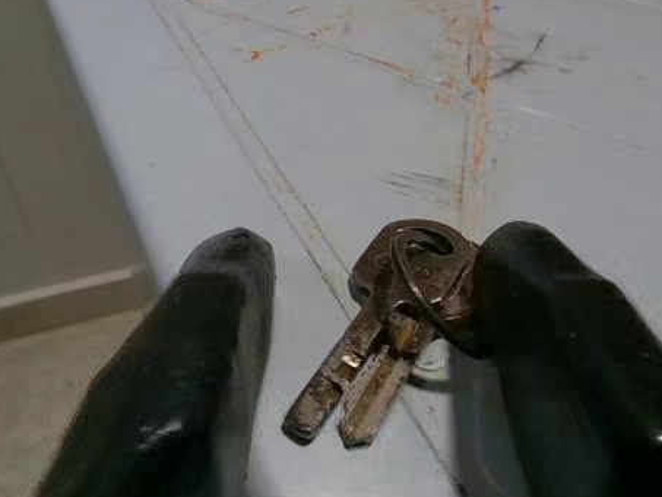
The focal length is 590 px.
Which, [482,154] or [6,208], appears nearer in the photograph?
[482,154]

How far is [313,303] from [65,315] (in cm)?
88.1

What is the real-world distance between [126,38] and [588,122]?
13.4 cm

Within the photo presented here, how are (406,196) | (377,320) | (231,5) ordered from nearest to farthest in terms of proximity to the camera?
(377,320), (406,196), (231,5)

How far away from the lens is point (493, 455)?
0.308 ft

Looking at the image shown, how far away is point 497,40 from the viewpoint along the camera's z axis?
0.20 meters

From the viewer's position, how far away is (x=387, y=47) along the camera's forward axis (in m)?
0.18

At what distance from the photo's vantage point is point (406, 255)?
122mm

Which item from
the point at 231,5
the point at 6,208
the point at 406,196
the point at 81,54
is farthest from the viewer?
the point at 6,208

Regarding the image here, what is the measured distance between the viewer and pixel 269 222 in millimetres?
123

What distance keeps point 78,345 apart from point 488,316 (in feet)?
2.94

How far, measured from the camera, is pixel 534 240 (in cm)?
10.1

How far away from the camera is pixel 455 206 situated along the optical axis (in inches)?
5.27

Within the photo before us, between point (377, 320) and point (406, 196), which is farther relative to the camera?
point (406, 196)

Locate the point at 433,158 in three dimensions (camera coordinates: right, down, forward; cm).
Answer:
(2.5, -2.2, 14.6)

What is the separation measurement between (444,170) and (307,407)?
7.3cm

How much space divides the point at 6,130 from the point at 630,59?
67.1cm

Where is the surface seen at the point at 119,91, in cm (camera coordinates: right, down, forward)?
(-5.3, -4.0, 14.6)

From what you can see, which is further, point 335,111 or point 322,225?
point 335,111

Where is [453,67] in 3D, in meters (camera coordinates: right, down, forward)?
(0.037, -0.055, 0.178)

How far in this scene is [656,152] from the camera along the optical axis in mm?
163

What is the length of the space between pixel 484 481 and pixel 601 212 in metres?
0.08

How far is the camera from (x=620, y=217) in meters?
0.14
